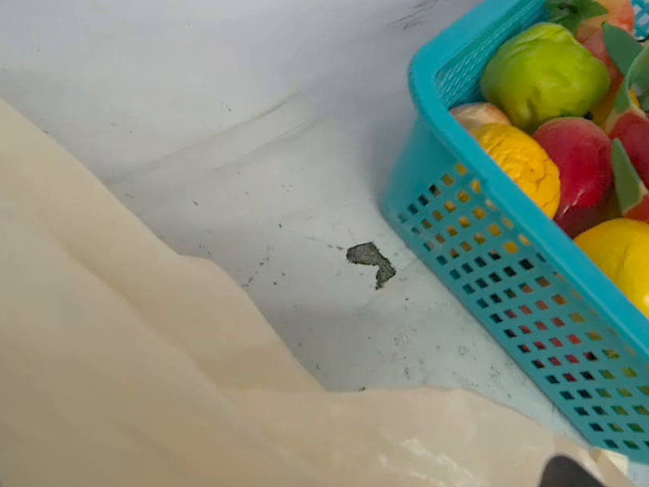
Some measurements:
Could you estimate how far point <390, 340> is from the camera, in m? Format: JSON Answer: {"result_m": 0.311}
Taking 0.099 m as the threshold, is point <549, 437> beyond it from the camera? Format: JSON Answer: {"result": true}
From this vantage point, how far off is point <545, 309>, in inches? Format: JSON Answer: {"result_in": 11.5}
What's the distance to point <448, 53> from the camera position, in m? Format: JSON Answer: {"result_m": 0.253}
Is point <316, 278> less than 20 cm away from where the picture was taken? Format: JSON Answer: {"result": false}
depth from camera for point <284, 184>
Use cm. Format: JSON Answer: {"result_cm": 32.3}
